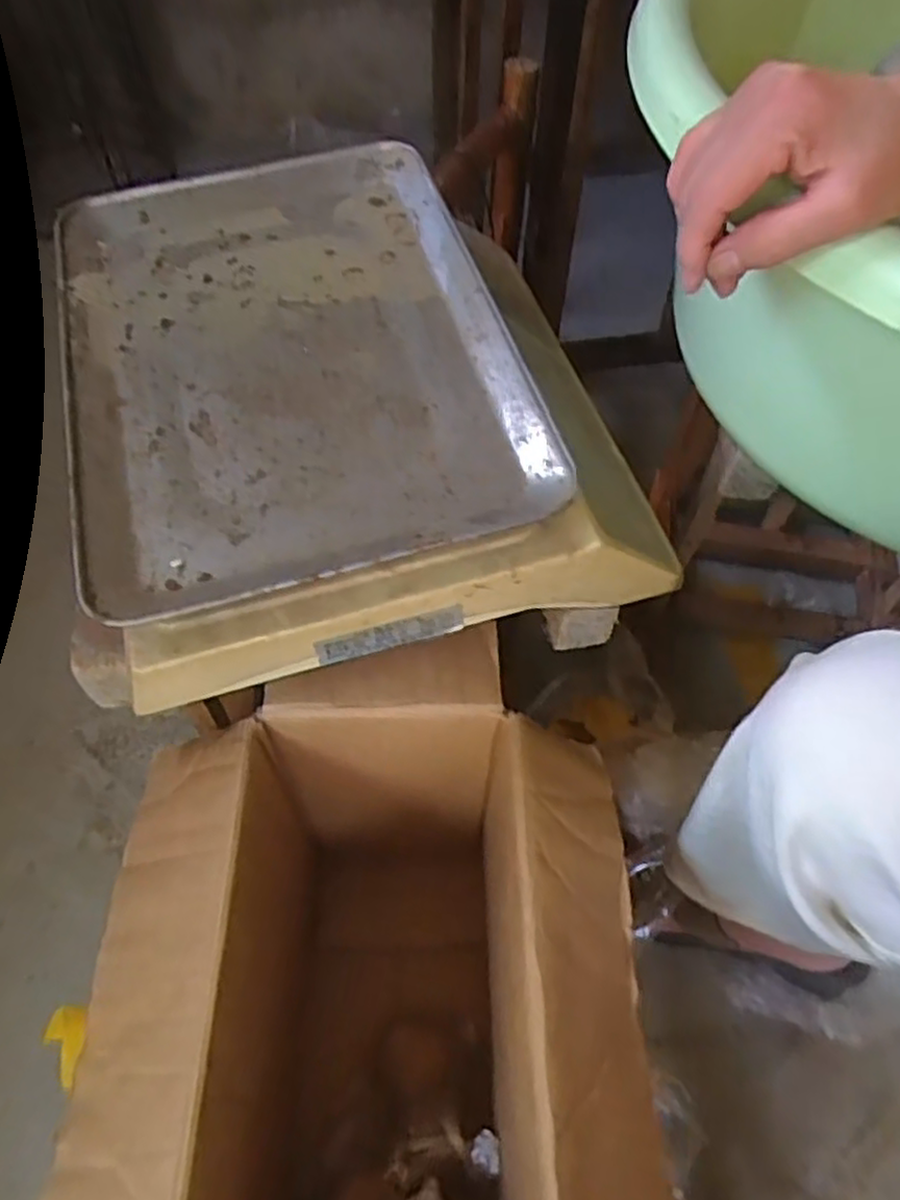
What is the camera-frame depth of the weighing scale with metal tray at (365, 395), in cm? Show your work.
Edge pixels: (70, 666), (661, 528)
Real span across the line of sight ≈ 36.8 cm
Span in the image = sqrt((661 - 70)^2 + (666 - 528)^2) = 607 px
Focal length ≈ 740 px
Depth = focal length * real span / span in the image = 740 * 36.8 / 607 = 44.9 cm
